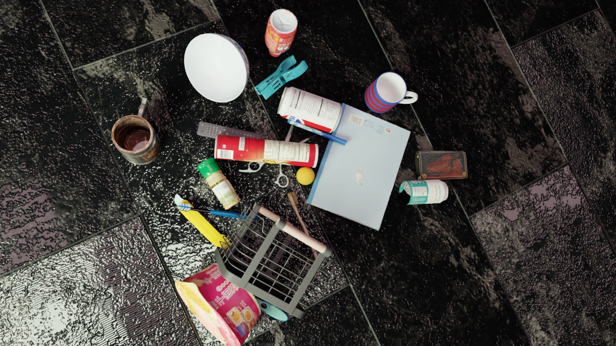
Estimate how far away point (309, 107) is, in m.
0.944
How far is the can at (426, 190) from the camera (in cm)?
101.5
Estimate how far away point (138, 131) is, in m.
0.838
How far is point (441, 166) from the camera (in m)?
1.044
